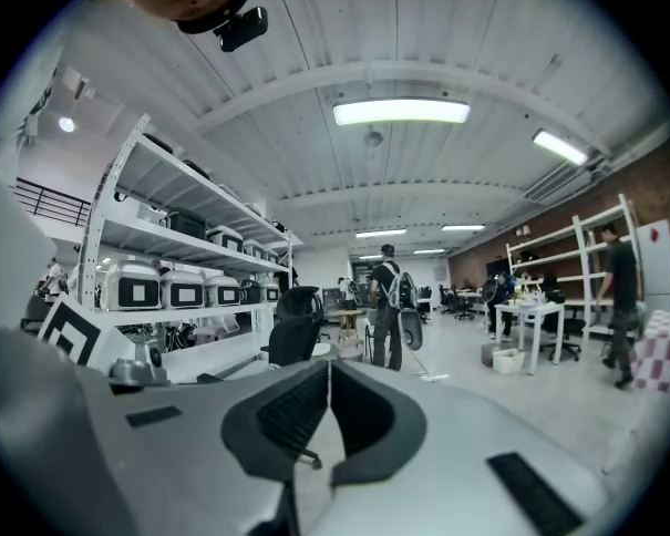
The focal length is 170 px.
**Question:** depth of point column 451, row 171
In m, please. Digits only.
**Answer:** 2.157

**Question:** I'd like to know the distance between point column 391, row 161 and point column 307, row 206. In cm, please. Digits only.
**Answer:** 160.8

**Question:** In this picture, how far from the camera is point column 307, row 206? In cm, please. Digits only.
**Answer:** 294.8

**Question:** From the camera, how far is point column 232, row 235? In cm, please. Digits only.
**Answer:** 126.1

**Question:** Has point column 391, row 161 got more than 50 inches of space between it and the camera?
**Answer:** Yes

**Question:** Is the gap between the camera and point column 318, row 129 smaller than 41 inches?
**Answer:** No

